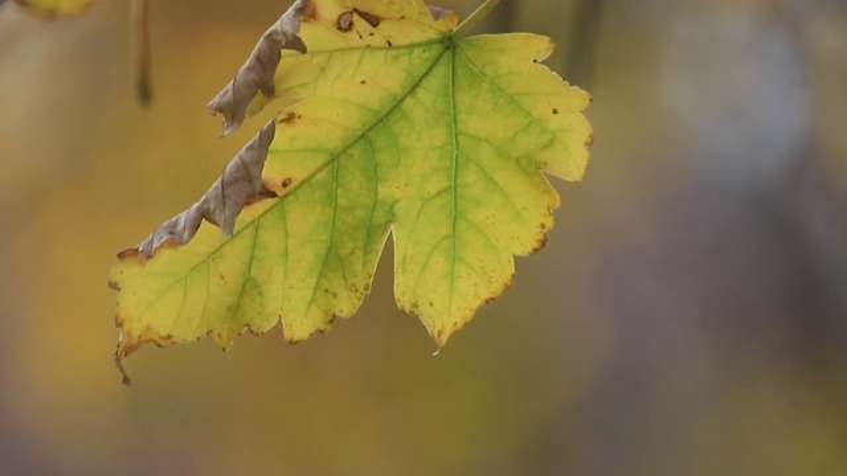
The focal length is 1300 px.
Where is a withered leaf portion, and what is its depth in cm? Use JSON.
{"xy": [217, 197], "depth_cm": 29.4}
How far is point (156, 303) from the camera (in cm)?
30.7
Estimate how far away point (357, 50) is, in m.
0.314
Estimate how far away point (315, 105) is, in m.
0.313
